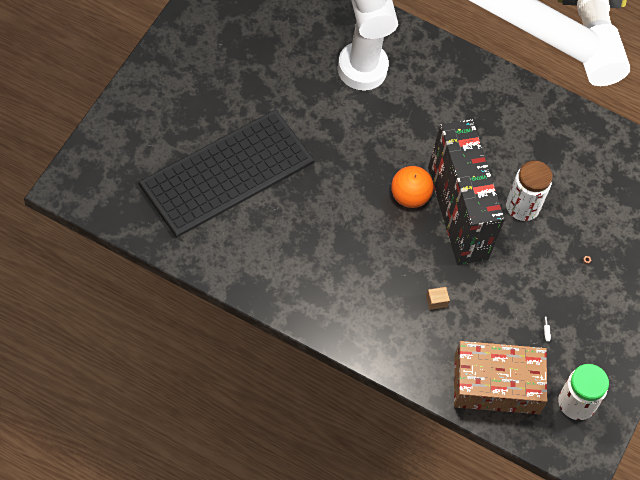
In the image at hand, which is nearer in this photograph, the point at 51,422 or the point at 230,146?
the point at 230,146

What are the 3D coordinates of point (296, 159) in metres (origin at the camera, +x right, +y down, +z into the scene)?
(-0.043, -0.149, 2.937)

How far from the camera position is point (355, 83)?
3020mm

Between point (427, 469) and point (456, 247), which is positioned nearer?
point (456, 247)

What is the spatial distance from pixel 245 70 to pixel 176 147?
0.712 feet

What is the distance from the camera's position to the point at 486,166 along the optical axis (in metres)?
2.804

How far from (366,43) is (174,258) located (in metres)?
0.534

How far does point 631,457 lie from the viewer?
3.409 m

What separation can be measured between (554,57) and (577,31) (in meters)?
1.195

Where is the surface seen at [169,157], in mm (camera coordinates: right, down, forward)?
(-278, -152, 2935)

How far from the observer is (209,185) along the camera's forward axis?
9.504 feet

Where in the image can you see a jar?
[583, 392]

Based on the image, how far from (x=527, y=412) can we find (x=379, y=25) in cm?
73.9

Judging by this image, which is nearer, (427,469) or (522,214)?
(522,214)

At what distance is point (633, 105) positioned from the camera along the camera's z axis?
12.575 feet

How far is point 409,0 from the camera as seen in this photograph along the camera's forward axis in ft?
12.860

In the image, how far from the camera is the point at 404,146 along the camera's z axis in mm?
2991

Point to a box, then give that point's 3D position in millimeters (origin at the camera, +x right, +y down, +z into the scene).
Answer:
(465, 192), at (254, -83, 2775)

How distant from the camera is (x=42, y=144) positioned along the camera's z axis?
11.943ft
